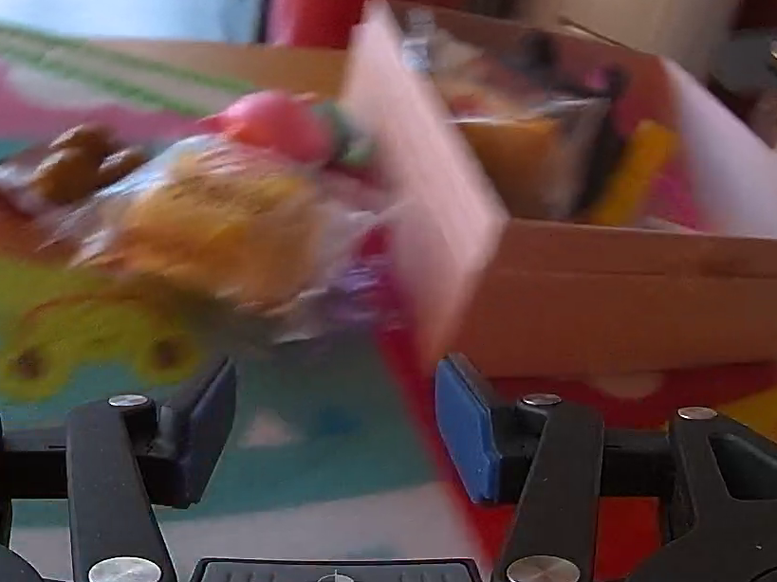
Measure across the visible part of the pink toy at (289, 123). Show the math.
Physical span ≈ 4.9 cm
Edge pixels: (232, 104), (337, 139)
Span in pixels = sqrt((337 - 232)^2 + (139 - 104)^2) = 111 px
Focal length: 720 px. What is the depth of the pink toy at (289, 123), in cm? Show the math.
Distance from the camera = focal length * physical span / span in pixels = 720 * 4.9 / 111 = 31.8 cm
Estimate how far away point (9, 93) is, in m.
0.338
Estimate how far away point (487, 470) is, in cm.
9.8
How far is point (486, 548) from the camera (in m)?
0.188
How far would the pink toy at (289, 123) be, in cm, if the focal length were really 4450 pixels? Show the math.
Distance from the camera = focal length * physical span / span in pixels = 4450 * 4.9 / 111 = 196.4 cm
